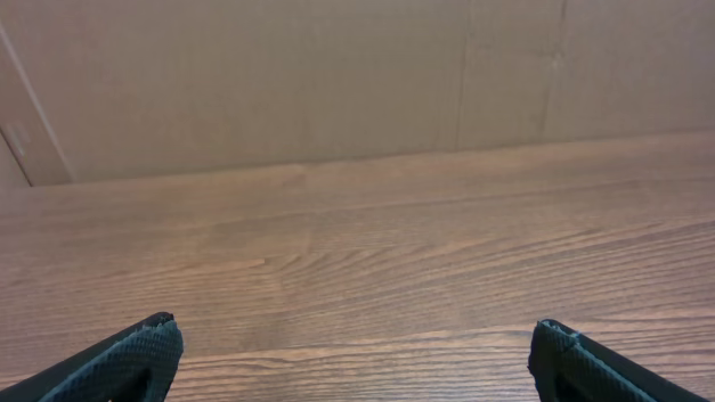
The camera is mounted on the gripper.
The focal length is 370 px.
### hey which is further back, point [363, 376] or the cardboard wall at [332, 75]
The cardboard wall at [332, 75]

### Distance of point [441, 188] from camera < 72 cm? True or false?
True

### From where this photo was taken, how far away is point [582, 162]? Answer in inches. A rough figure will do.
22 in

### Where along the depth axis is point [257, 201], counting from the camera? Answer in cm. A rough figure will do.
51 cm

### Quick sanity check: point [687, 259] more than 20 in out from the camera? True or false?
False

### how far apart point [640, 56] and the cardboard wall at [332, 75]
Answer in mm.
481 mm

